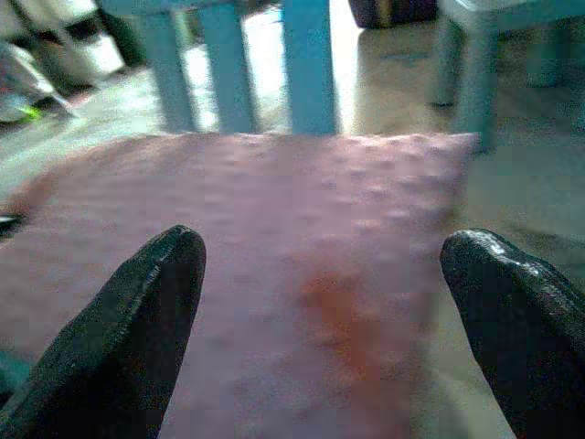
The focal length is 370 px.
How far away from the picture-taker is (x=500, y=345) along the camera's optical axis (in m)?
0.078

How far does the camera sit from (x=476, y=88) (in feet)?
2.673

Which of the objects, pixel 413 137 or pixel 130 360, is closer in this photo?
pixel 130 360

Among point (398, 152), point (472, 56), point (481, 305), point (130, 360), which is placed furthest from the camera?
point (472, 56)

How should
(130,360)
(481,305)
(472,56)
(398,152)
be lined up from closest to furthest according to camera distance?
(130,360)
(481,305)
(398,152)
(472,56)

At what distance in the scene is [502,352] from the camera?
0.078 m

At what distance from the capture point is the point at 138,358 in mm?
65

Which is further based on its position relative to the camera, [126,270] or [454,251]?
[454,251]

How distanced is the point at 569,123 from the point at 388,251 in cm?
82.5

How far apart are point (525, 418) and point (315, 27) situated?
31.2cm

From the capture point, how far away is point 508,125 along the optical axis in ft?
2.765

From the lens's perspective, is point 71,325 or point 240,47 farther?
point 240,47

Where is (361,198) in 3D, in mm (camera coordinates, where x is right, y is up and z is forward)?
(48, 12, 270)

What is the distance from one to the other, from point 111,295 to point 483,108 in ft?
3.020

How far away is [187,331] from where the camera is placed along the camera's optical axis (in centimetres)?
8.8

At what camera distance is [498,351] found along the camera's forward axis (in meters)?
0.079

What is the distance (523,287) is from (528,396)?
0.021 metres

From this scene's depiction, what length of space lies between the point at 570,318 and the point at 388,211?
192 millimetres

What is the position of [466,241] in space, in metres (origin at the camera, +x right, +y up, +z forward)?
(0.043, -0.007, 0.093)

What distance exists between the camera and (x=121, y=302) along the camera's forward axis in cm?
6.6

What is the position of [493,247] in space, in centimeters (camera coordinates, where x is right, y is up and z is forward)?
(4.5, -0.7, 8.4)

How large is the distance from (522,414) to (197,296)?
3.01 inches

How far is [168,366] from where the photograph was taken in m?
0.076
